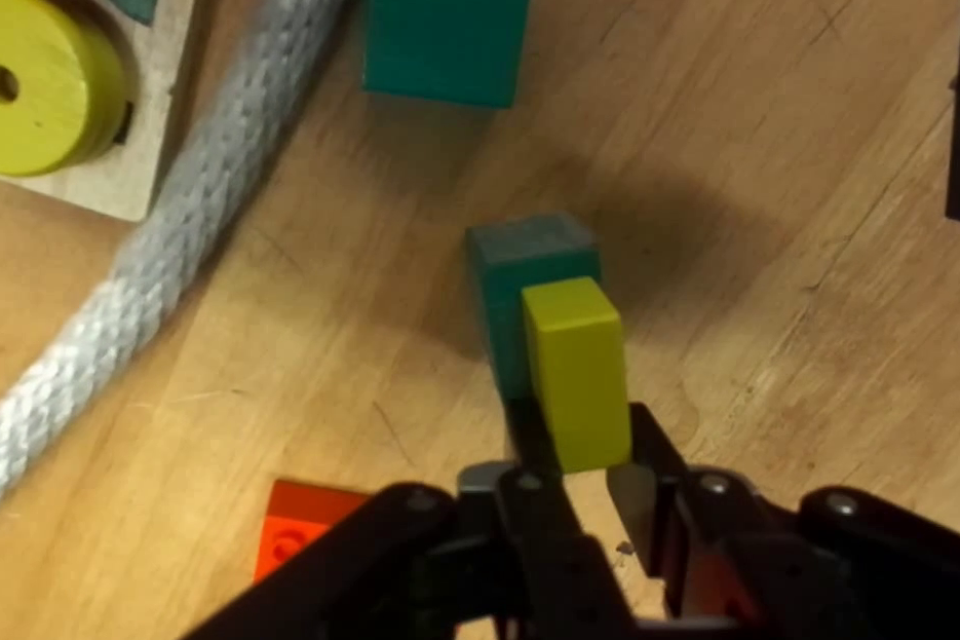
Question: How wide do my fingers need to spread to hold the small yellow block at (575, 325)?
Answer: Approx. 1.8 centimeters

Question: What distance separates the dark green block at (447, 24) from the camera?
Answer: Approx. 16.0 centimeters

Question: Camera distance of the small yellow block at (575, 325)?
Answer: Approx. 14.7 centimeters

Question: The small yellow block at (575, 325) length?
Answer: Approx. 4.0 centimeters

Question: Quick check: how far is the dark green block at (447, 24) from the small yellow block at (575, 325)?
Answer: Approx. 7.0 centimeters

